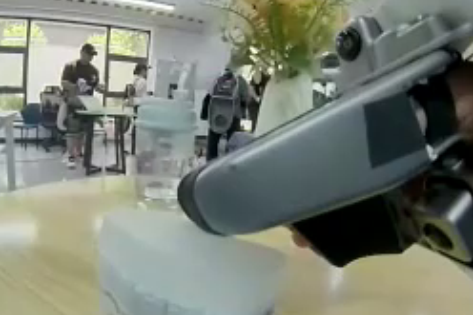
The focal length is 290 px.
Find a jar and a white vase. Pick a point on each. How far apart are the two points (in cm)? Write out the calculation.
Jar: at (164, 128), depth: about 40.1 cm
White vase: at (288, 96), depth: about 31.0 cm
Gap across the image: about 15.1 cm
Depth gap = 40.1 - 31.0 = 9.1 cm
Total distance = sqrt(gap across the image^2 + depth gap^2) = sqrt(15.1^2 + 9.1^2) = 17.6 cm
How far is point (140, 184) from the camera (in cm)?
41.8
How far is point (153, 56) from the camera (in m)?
5.13
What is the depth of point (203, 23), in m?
5.05
